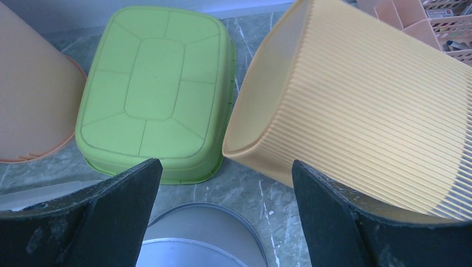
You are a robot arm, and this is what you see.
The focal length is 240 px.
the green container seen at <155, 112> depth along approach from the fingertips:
20.7 cm
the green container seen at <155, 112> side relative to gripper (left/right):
left
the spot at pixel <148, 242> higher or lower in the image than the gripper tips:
lower
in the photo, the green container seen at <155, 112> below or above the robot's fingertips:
above
